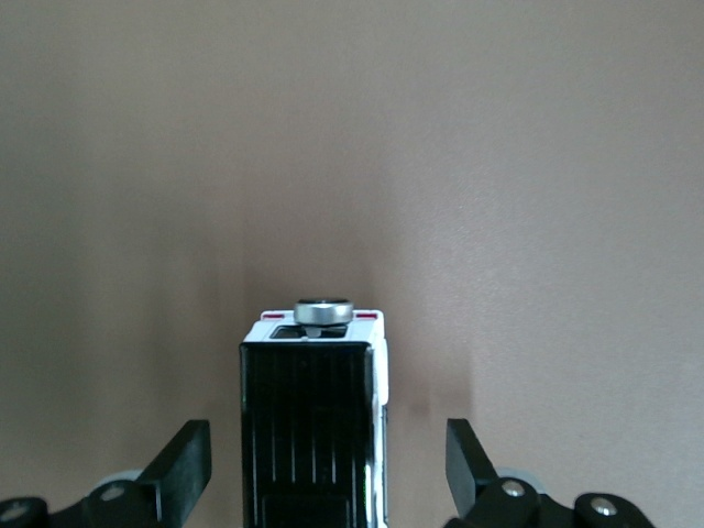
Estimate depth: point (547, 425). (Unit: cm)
approx. 17.8 centimetres
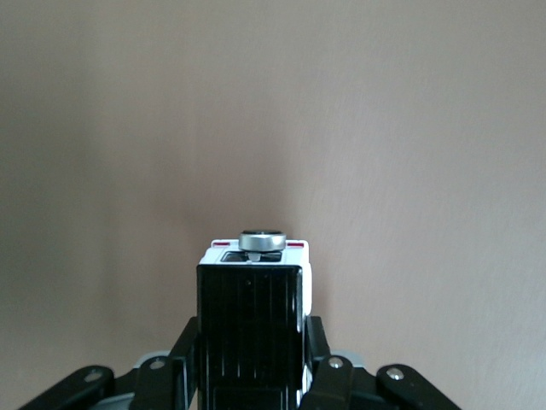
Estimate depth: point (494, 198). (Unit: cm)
approx. 18.8 centimetres
